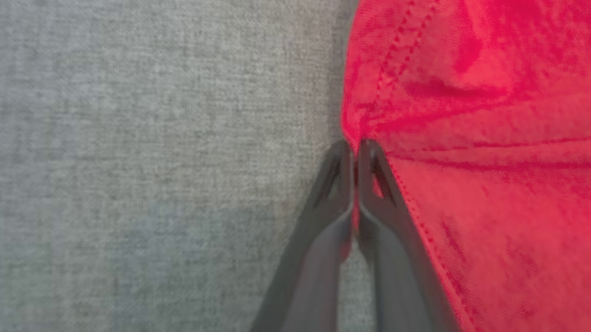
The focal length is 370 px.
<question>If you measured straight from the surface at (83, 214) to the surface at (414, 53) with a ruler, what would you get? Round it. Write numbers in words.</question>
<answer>Nine centimetres.</answer>
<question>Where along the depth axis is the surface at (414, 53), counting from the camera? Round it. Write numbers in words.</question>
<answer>Nine centimetres.</answer>
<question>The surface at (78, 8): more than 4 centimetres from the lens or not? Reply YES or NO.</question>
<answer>YES.</answer>
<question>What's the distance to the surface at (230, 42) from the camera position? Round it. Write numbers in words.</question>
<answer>Ten centimetres.</answer>
